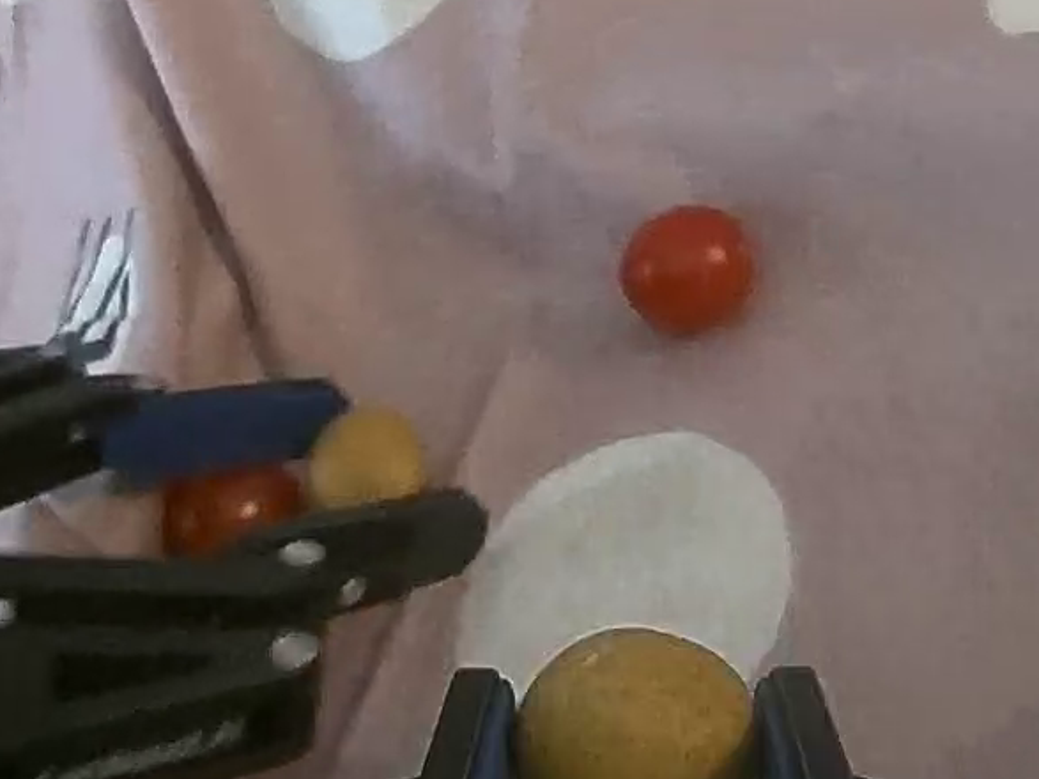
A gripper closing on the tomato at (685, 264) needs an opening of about 3 centimeters.
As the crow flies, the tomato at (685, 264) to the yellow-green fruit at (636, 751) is 14 centimeters.
